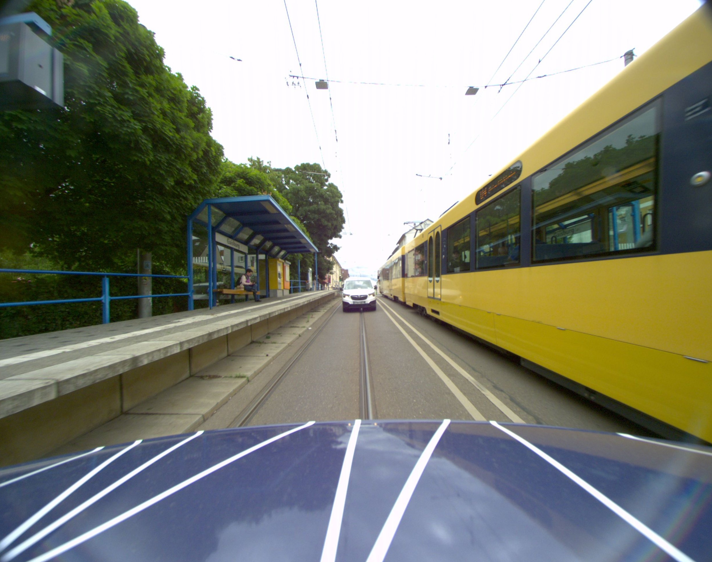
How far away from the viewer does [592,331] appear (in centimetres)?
244

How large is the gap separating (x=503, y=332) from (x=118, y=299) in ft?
34.2

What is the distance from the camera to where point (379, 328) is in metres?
9.38

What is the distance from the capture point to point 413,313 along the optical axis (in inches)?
521

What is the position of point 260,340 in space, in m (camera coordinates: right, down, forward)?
(-2.62, 1.64, 7.19)

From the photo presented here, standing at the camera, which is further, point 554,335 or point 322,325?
point 322,325

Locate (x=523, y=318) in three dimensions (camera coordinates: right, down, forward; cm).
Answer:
(225, 50, 349)

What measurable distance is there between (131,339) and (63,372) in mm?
1744

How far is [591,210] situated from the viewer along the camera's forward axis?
16.5 feet

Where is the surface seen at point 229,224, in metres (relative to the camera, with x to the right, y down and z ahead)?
(-4.78, -2.13, 10.08)

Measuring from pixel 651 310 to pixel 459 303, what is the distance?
3.82 m

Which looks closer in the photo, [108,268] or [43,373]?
[43,373]

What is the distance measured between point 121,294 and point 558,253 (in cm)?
1182

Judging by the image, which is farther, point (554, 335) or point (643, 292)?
point (554, 335)

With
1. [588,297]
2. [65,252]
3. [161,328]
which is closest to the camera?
[588,297]

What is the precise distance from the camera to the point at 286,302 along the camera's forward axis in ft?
37.1

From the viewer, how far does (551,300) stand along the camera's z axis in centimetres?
300

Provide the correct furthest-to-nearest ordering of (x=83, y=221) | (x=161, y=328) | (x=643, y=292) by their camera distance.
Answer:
(x=83, y=221), (x=161, y=328), (x=643, y=292)

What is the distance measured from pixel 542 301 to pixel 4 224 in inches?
343

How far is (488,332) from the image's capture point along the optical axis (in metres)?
4.46

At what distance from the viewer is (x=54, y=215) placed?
17.4 ft

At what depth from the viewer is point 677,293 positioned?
1793mm

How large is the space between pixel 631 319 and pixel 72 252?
1115 cm
